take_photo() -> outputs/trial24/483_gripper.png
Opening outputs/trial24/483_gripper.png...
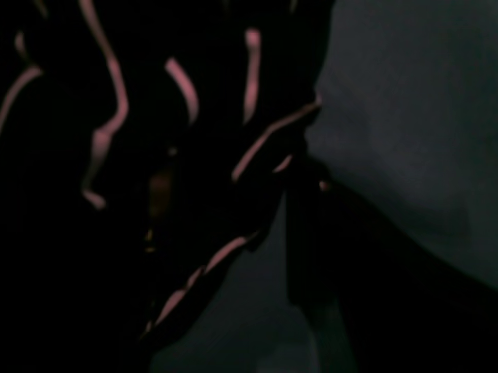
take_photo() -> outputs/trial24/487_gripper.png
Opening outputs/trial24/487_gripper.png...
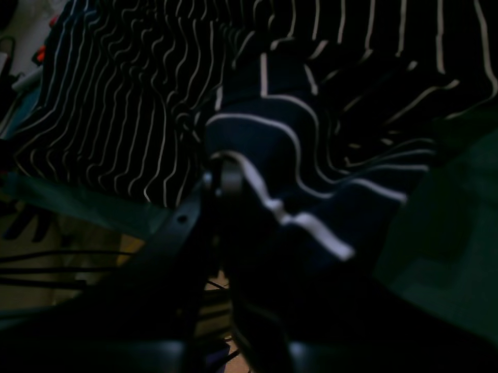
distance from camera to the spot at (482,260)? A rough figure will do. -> ~19 centimetres
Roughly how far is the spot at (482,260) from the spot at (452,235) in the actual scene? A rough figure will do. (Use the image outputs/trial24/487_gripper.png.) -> ~2 centimetres
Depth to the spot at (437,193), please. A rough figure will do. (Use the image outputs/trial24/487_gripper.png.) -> ~21 centimetres
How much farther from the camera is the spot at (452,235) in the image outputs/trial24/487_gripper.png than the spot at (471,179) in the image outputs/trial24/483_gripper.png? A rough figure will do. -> 10 centimetres
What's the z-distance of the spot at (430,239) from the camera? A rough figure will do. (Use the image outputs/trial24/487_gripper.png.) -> ~20 centimetres
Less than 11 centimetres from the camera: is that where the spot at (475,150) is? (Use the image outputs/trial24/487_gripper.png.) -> Nope
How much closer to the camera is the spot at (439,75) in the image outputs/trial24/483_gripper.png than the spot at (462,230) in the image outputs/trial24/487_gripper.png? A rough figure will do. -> 9 centimetres
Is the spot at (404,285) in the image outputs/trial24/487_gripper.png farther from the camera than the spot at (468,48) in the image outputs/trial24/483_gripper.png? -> Yep
